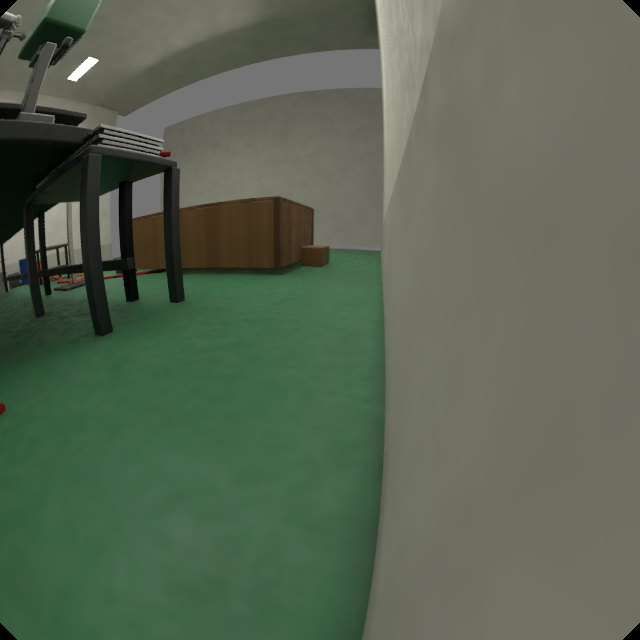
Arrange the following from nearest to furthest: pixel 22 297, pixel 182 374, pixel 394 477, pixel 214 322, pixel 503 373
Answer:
1. pixel 503 373
2. pixel 394 477
3. pixel 182 374
4. pixel 214 322
5. pixel 22 297

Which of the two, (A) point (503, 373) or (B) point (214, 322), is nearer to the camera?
(A) point (503, 373)

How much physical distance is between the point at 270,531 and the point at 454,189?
35.5 cm

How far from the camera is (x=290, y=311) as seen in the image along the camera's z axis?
3.433 ft

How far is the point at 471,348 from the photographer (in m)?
0.088

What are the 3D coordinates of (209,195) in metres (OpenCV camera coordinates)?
(-3.194, -3.598, 6.641)

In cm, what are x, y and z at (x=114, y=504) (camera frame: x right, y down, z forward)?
(-27.3, 24.5, 21.5)

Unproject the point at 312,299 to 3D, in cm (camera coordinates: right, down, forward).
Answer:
(-3.5, -9.5, 123.2)

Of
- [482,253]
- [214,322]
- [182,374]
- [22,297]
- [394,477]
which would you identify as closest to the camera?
[482,253]

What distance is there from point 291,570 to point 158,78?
7.330 meters

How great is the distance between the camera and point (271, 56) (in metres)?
3.414

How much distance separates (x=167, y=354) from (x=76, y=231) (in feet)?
21.988

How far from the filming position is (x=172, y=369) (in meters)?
0.576

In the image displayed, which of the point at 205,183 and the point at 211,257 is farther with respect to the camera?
the point at 205,183

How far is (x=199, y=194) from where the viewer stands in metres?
6.690

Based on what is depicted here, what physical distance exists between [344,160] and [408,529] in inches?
270.03

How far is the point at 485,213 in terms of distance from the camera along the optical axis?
0.076m

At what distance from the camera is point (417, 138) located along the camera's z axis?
21.5cm

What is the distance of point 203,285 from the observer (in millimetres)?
1566

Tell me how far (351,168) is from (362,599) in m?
6.834

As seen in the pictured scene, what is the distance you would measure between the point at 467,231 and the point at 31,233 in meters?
1.865

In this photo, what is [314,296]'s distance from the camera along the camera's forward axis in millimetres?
1289

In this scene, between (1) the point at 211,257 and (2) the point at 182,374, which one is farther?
(1) the point at 211,257
